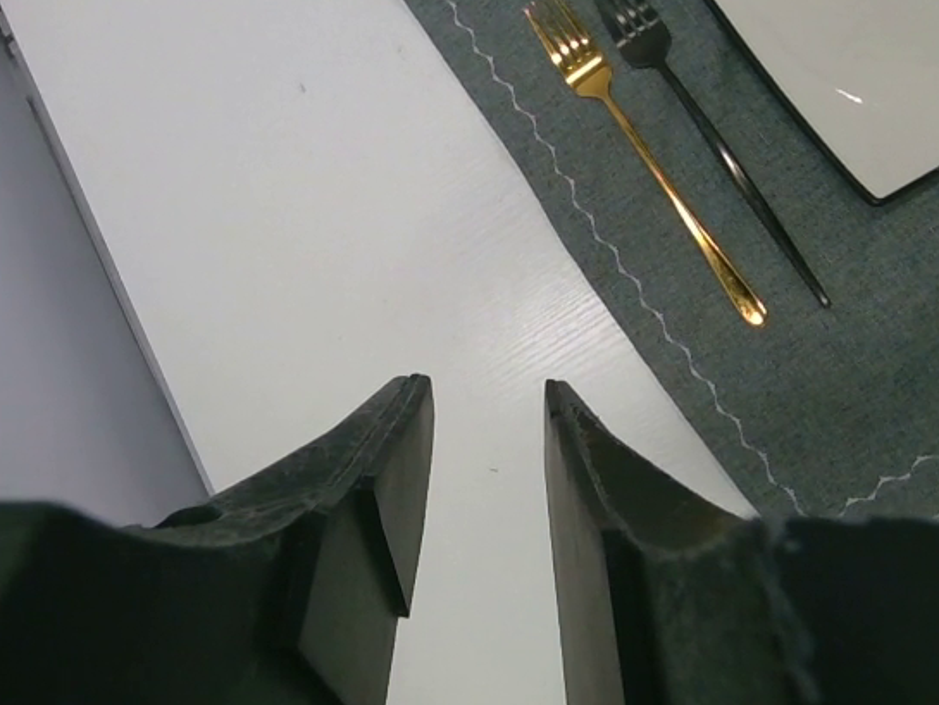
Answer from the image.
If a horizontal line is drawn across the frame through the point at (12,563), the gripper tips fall above it.
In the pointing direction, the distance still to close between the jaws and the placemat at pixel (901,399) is 9 cm.
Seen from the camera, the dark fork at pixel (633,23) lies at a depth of 37 cm.
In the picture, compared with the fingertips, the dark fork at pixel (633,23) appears higher.
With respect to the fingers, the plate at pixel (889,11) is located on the right.
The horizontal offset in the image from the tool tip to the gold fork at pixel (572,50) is 4 cm to the right.
